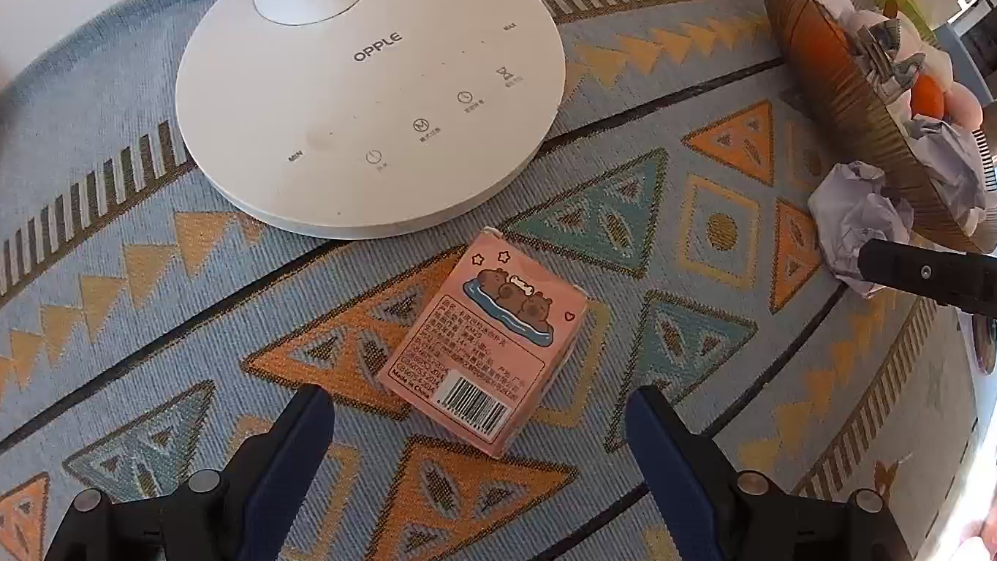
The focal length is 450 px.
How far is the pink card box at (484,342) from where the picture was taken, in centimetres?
Around 12.6 cm

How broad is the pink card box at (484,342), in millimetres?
Around 42 mm

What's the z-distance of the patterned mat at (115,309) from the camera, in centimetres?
Around 12.7 cm

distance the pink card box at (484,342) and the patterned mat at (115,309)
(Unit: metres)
Around 0.136 m

